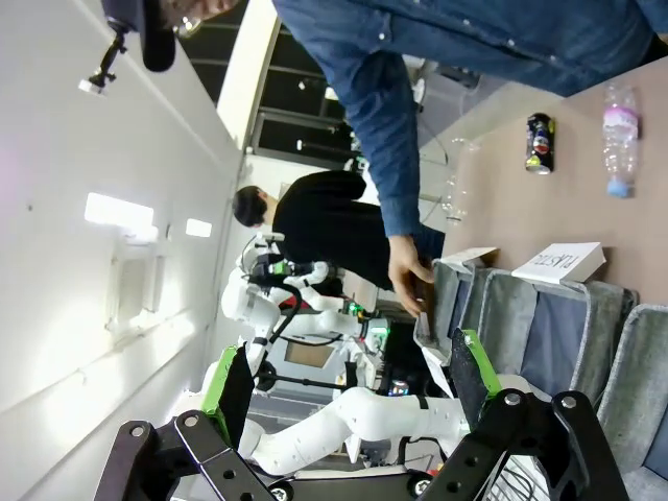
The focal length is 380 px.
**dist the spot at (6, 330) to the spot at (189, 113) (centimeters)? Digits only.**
254

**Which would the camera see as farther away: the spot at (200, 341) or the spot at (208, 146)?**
spot at (200, 341)

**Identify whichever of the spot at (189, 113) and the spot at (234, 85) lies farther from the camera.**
spot at (234, 85)

